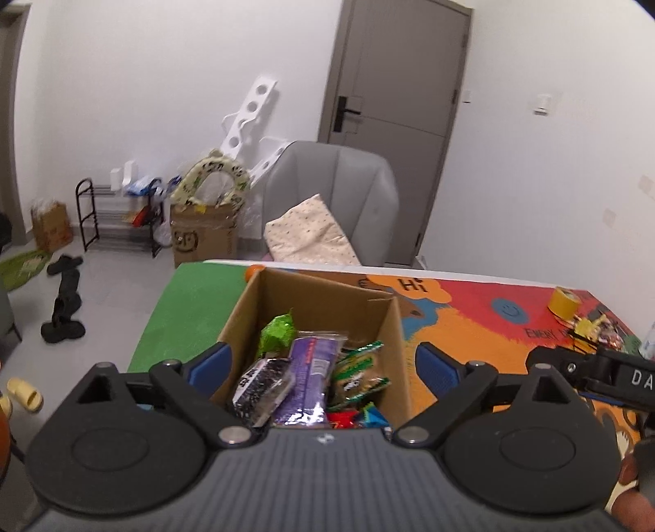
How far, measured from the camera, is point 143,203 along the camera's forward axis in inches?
69.24

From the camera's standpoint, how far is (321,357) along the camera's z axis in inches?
11.13

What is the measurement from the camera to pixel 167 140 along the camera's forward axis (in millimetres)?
1621

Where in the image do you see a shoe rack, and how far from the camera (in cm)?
(119, 217), 176.7 cm

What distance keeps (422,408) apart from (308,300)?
0.18m

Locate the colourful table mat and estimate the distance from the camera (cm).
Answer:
(471, 315), 50.9 cm

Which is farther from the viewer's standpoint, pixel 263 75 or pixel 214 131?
pixel 214 131

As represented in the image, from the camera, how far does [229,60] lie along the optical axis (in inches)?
56.45

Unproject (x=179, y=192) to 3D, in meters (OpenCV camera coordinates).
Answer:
(-0.784, -0.432, 1.469)

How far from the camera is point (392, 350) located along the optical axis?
11.13 inches

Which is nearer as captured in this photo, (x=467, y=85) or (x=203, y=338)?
(x=203, y=338)

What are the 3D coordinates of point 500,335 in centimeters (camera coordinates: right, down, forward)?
(30.6, 10.8, 46.7)

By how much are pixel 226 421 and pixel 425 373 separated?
97mm

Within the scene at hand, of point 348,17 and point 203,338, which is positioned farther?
point 348,17

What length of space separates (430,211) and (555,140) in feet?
3.87

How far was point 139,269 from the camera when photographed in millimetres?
1690

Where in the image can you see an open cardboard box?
(396, 329)

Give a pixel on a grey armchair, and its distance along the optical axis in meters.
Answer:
(332, 192), 1.084 meters

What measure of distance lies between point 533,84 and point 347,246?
122.0 centimetres

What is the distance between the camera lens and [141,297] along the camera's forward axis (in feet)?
4.82

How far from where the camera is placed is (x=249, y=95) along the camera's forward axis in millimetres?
1528
